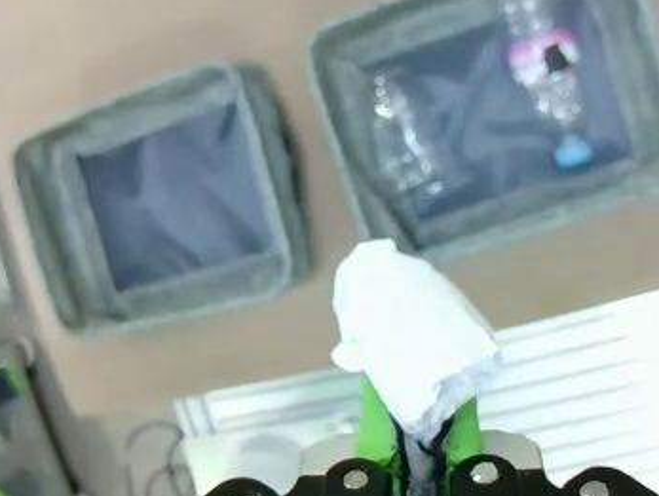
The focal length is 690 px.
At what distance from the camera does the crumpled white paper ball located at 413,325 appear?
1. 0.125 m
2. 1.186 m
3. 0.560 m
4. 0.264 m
1
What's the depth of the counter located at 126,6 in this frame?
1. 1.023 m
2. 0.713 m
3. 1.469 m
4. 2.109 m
2
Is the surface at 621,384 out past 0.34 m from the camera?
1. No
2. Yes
2
